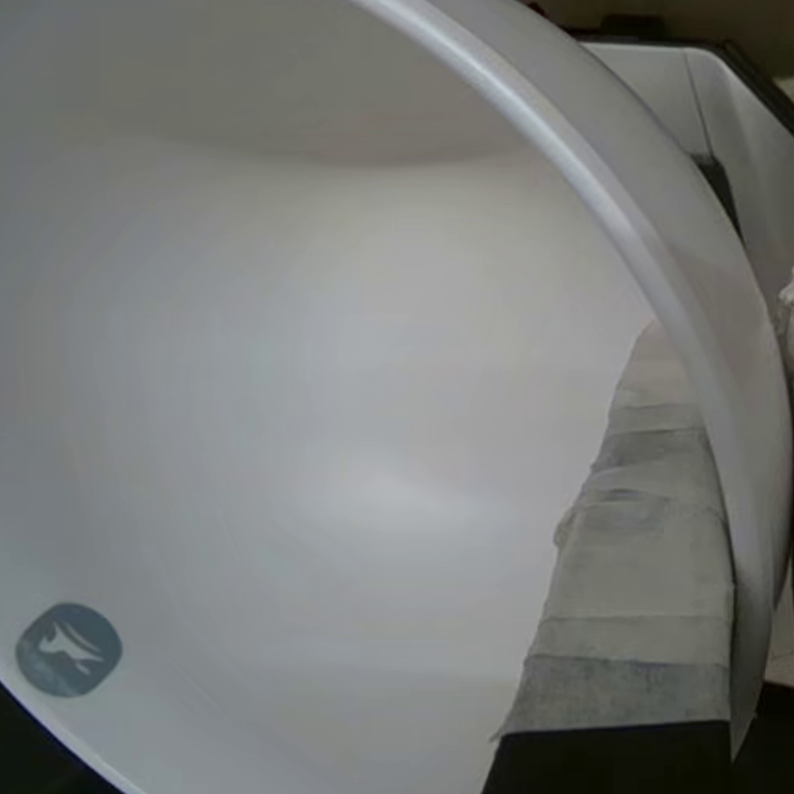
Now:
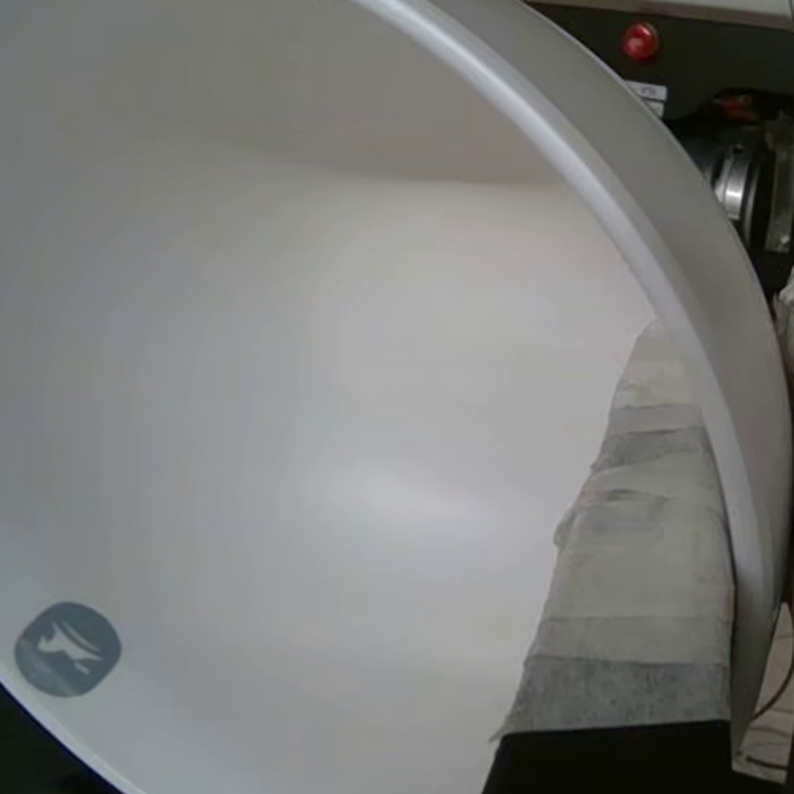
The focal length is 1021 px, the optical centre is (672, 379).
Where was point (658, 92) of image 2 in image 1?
hidden
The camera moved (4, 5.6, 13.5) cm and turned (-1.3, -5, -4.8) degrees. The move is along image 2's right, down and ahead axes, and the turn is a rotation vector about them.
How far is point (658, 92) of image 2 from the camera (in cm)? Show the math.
In image 1: hidden, so can't triangulate
Depth ~ 80.5 cm
